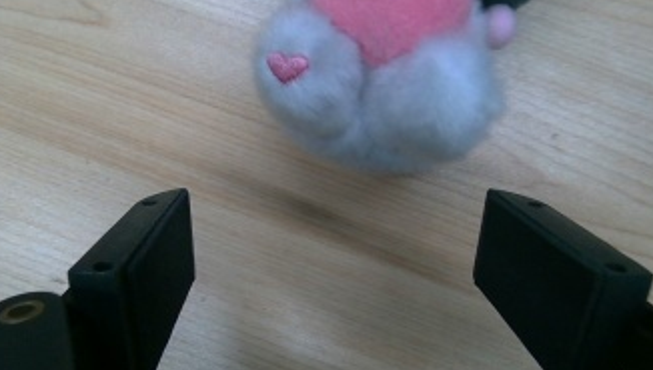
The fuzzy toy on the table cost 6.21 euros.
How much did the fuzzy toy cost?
6.21 euros
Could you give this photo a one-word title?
Reaching
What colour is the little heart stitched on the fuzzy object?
The little heart is pink.
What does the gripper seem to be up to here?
It seems to be approaching a soft toy with its jaws open, perhaps to pick it up.
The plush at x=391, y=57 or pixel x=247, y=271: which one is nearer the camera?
I'd say the plush at x=391, y=57.
